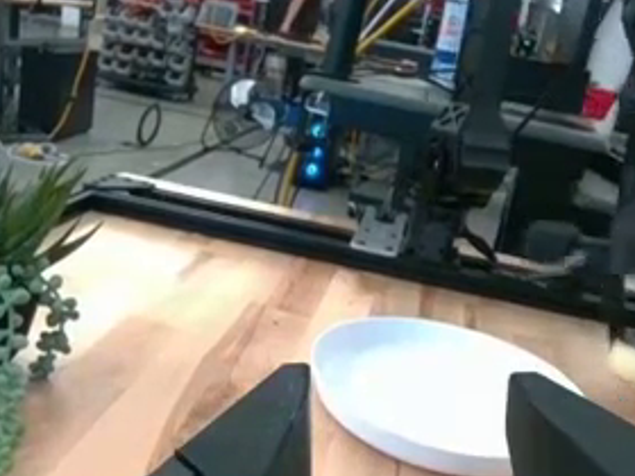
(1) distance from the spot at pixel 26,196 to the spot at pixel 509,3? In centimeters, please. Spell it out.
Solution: Forty-four centimetres.
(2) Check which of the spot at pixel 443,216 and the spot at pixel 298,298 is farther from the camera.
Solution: The spot at pixel 443,216.
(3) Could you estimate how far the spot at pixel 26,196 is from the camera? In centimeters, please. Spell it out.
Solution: Forty-three centimetres.
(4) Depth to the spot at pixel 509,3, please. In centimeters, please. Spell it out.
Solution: Sixty-four centimetres.
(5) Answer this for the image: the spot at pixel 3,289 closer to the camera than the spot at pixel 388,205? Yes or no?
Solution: Yes.
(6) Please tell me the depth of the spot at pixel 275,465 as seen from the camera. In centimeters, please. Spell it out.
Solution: Seven centimetres.
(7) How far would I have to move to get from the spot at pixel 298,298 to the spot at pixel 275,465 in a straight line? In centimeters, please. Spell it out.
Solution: Forty-seven centimetres.
